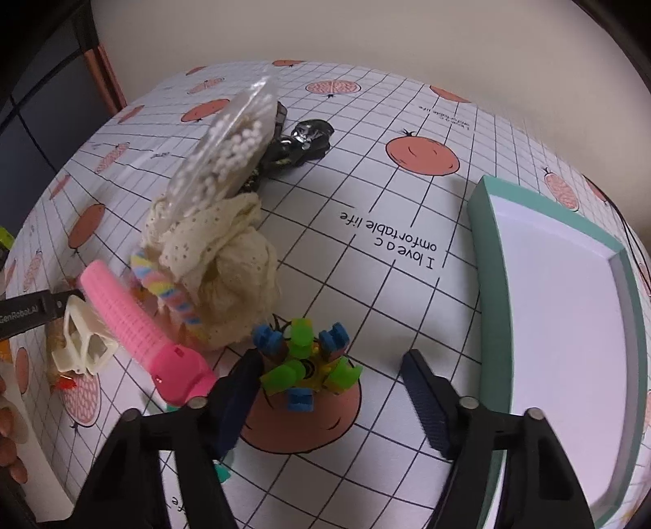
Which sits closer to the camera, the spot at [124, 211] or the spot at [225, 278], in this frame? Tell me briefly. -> The spot at [225, 278], by the look of it.
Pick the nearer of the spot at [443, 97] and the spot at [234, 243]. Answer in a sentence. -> The spot at [234, 243] is nearer.
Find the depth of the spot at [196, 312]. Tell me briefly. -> Approximately 4.3 inches.
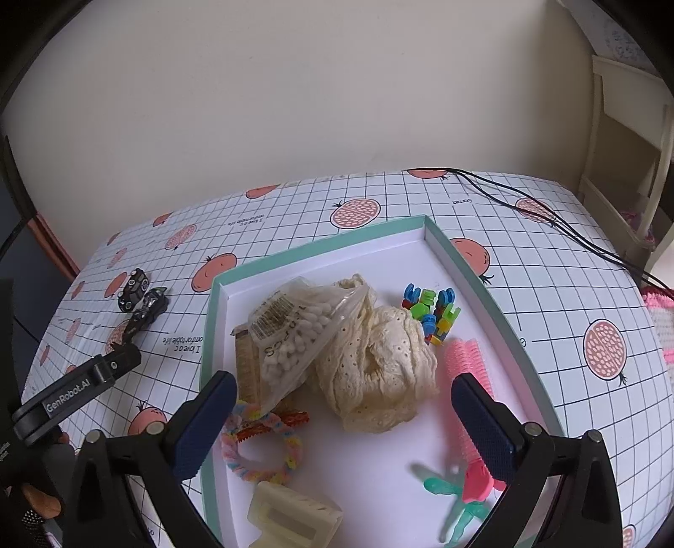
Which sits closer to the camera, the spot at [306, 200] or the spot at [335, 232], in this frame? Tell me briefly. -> The spot at [335, 232], by the look of it.
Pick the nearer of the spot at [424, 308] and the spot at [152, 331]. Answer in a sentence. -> The spot at [424, 308] is nearer.
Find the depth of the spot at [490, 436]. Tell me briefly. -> Approximately 2.6 inches.
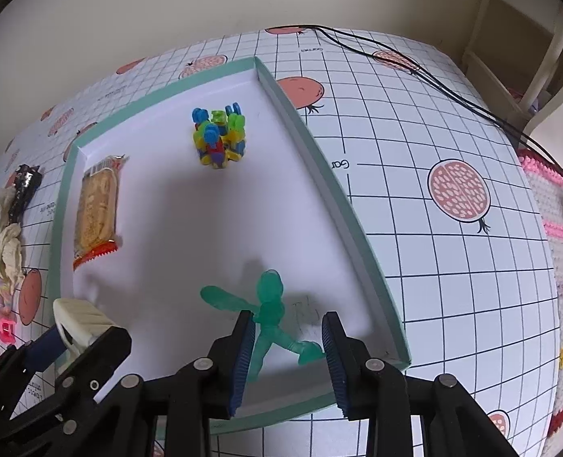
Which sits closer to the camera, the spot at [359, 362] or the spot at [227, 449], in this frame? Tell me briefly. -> The spot at [359, 362], by the look of it.
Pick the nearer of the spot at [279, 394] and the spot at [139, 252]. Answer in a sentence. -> The spot at [279, 394] is nearer.
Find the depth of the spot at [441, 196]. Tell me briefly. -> Approximately 6.5 inches.
